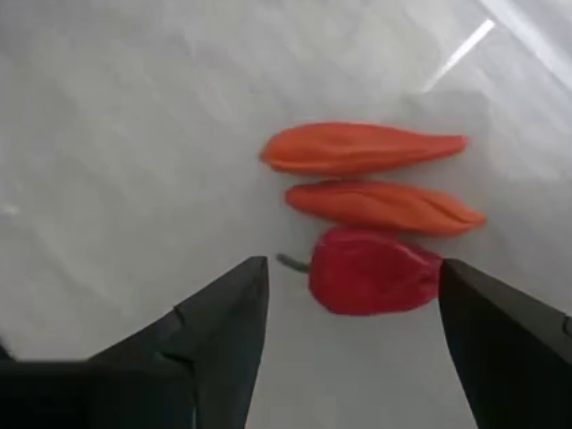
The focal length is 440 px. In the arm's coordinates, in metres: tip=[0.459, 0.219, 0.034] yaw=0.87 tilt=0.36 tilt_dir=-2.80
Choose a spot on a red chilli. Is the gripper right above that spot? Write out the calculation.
Red chilli: pixel (375, 271)
Spot straight below the gripper: (367, 257)
Gap right in the picture ≈ 0.002 m
Gap up in the picture ≈ -0.004 m
Picture right, in the arm's axes = (cos(yaw), sin(yaw)) = (cos(0.87), sin(0.87)) = (0.645, 0.764)
Picture up, in the arm's axes = (-sin(yaw), cos(yaw)) = (-0.764, 0.645)
Move = gap right × picture right + gap up × picture up = 0.002 × (0.645, 0.764) + (-0.004) × (-0.764, 0.645) = (0.004, -0.001) m
Target = tip + move = (0.459, 0.219) + (0.004, -0.001) = (0.463, 0.218) m
Distance to move = √(0.004² + (-0.001)²) = 0.004 m
Lined up (within 0.02 m)? 0.004 < 0.02, so yes
